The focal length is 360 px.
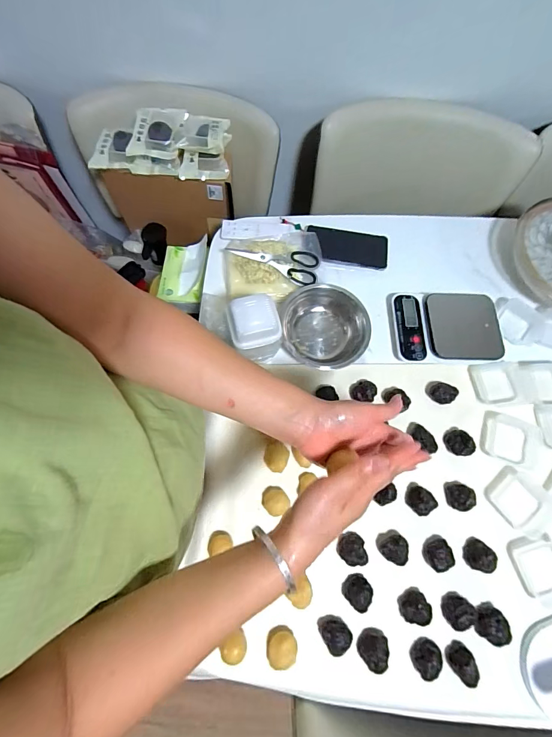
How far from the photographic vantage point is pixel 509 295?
2.238 ft

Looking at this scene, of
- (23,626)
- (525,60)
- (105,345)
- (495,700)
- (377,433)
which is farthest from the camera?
(525,60)

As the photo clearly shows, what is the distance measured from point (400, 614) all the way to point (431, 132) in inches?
33.66

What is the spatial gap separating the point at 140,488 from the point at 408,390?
1.543 feet

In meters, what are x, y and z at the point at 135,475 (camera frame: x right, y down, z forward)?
(-0.122, 0.088, 0.314)

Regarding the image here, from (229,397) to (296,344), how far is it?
0.975 ft

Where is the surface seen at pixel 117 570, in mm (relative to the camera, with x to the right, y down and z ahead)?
(-140, 171, 328)

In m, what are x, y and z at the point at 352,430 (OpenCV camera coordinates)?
(0.077, 0.058, 0.383)

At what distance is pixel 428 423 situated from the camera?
62.7 cm

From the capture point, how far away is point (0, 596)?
208 mm

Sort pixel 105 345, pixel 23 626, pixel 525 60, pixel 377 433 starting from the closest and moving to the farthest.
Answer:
pixel 23 626
pixel 105 345
pixel 377 433
pixel 525 60

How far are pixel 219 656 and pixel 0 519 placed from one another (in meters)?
0.450

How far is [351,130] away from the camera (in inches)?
27.55

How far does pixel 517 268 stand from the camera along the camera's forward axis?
0.698m

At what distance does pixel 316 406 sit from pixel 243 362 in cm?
8.8

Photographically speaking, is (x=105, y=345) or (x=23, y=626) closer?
(x=23, y=626)

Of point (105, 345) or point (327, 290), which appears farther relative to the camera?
point (327, 290)

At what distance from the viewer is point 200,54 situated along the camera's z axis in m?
0.591

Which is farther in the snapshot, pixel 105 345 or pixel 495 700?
pixel 495 700

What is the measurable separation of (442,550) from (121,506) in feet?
1.544

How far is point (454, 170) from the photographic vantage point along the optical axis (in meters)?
0.763

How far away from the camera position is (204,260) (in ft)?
2.329

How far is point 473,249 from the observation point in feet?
2.283
